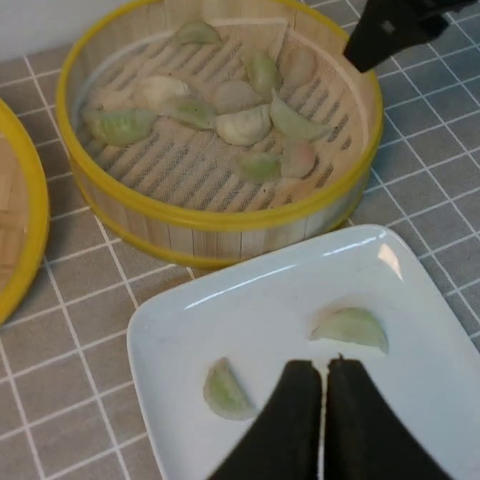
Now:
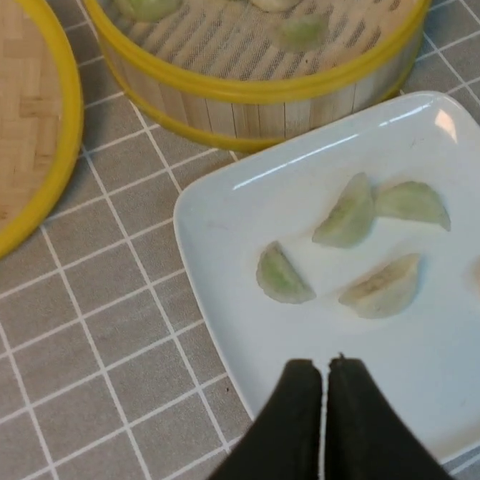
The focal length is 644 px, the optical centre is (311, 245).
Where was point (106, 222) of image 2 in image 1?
[60, 331]
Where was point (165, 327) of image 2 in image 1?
[109, 439]
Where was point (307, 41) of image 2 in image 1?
[264, 172]
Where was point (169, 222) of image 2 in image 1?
[122, 333]
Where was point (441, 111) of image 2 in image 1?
[384, 244]
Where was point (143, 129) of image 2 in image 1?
[105, 242]
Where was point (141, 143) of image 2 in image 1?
[102, 256]
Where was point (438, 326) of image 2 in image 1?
hidden
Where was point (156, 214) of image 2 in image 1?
[110, 325]
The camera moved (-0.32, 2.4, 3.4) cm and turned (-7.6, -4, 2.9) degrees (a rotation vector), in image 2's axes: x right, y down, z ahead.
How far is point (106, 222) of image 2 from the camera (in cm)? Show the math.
Same point in image 1: (60, 331)
Lens distortion: small
Without the rotation = (60, 331) rotated by (7.6, 4, -2.9) degrees = (115, 255)
Shift in y = 255 - 222 = 33 px
Pixels from centre = 255 - 245 = 10 px
Depth = (focal length * move down - pixels from centre * move ahead) / shift = (644 * 2.4 - 10 * 3.4) / 33 = (1545.6 - 34) / 33 = 1511.6 / 33 = 45.8 cm
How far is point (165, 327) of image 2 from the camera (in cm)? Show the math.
Same point in image 1: (109, 439)
Lens distortion: small
Without the rotation = (109, 439) rotated by (7.6, 4, -2.9) degrees = (170, 355)
Shift in y = 355 - 327 = 28 px
Pixels from centre = 355 - 245 = 110 px
Depth = (focal length * move down - pixels from centre * move ahead) / shift = (644 * 2.4 - 110 * 3.4) / 28 = (1545.6 - 374) / 28 = 1171.6 / 28 = 41.8 cm
